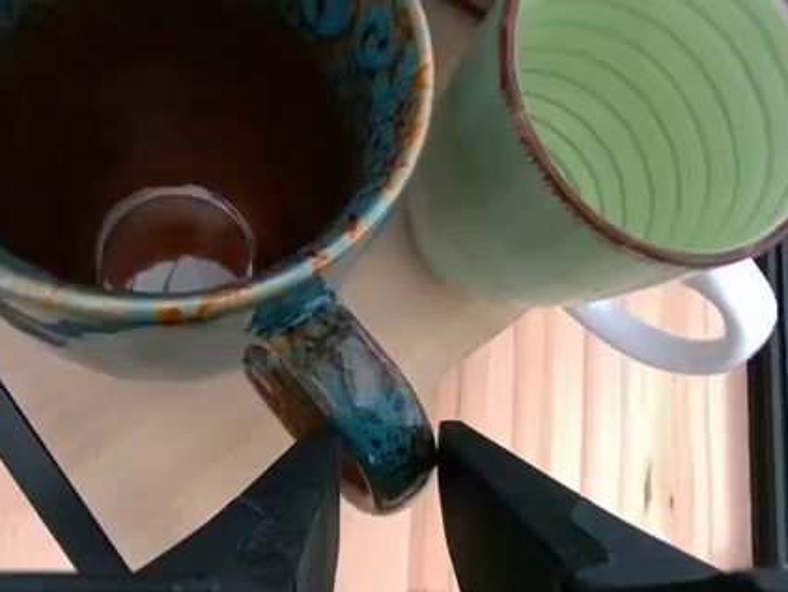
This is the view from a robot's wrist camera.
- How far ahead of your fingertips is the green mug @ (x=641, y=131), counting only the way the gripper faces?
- 9.9 cm
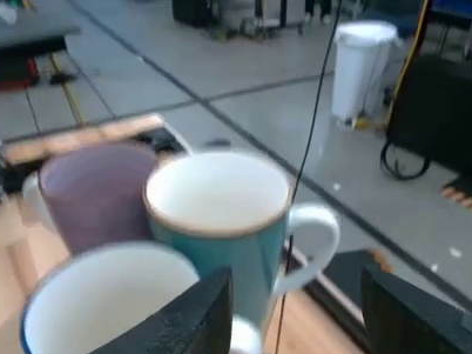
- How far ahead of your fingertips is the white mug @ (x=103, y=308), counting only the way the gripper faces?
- 7.0 cm
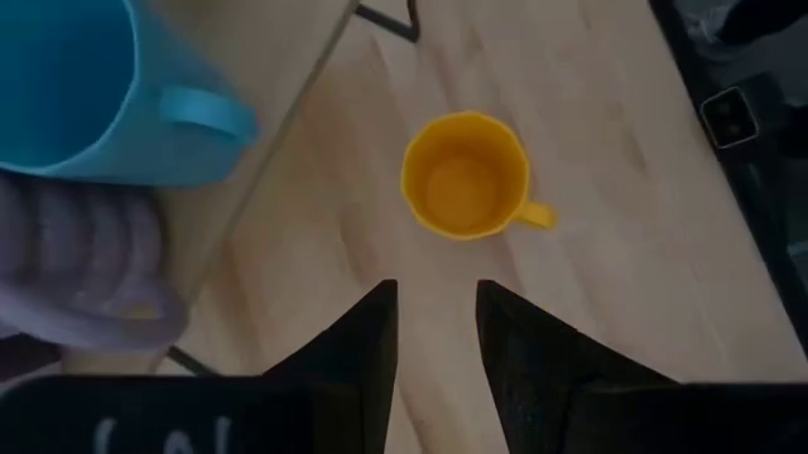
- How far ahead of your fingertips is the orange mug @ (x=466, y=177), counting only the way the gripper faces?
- 27.1 cm
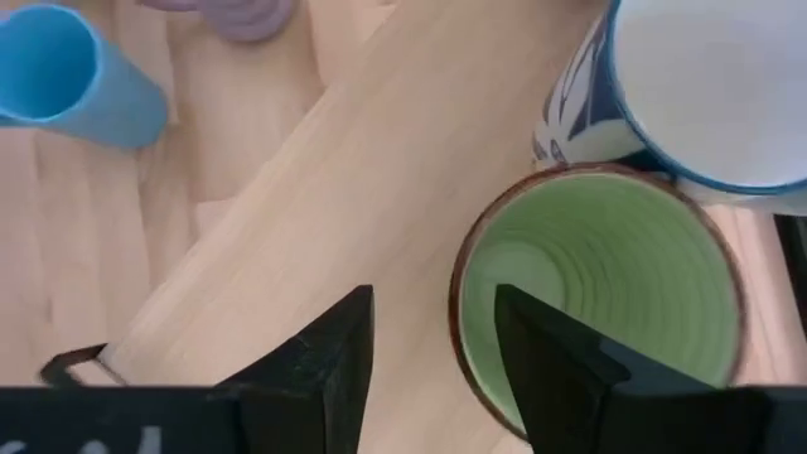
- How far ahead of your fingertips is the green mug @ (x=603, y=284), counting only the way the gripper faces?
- 6.5 cm
